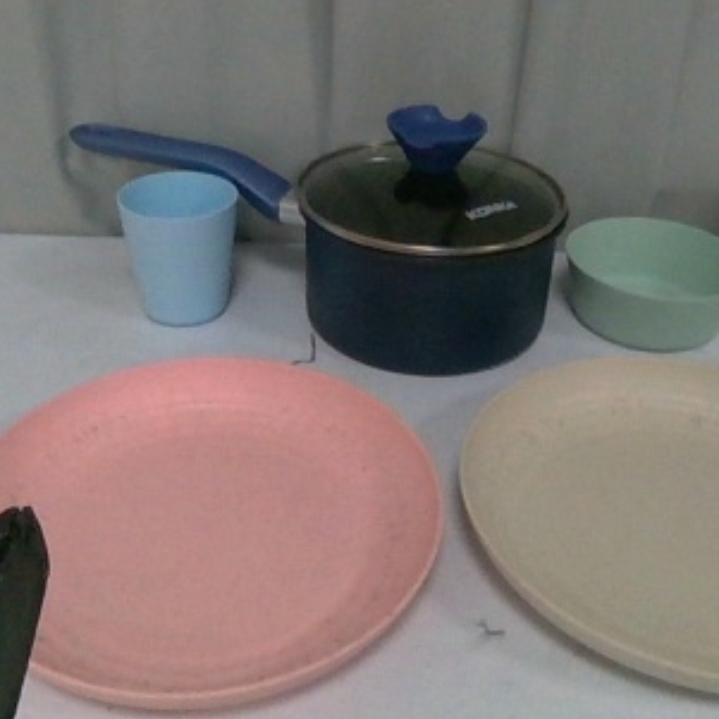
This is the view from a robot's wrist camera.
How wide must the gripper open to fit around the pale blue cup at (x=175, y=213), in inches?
2.5 inches.
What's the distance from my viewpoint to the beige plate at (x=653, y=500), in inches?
18.9 inches.
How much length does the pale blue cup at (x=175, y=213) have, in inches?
4.0 inches.
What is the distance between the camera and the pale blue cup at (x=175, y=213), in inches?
25.0 inches.
